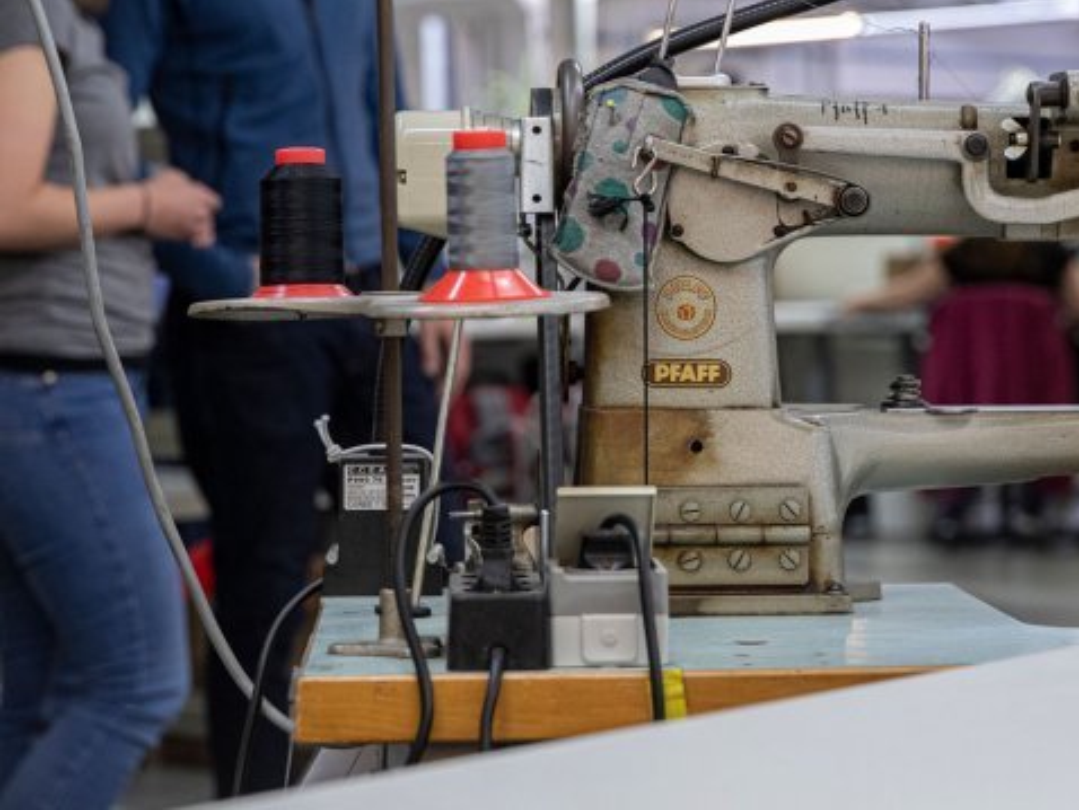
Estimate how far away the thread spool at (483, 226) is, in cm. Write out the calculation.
Edges: (483, 128), (483, 304)
Actual span ~ 10.3 cm
Apparent span = 304 - 128 = 176 px
Focal length ~ 4420 px
Distance = focal length * actual span / apparent span = 4420 * 10.3 / 176 = 258.7 cm
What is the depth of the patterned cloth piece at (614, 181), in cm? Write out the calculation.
Edges: (650, 69), (588, 284)
Actual span ~ 14.1 cm
Apparent span = sqrt((650 - 588)**2 + (284 - 69)**2) = 224 px
Distance = focal length * actual span / apparent span = 4420 * 14.1 / 224 = 278.2 cm
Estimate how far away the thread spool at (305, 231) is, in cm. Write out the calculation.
Edges: (300, 146), (299, 297)
Actual span ~ 9.3 cm
Apparent span = sqrt((300 - 299)**2 + (297 - 146)**2) = 151 px
Distance = focal length * actual span / apparent span = 4420 * 9.3 / 151 = 272.2 cm
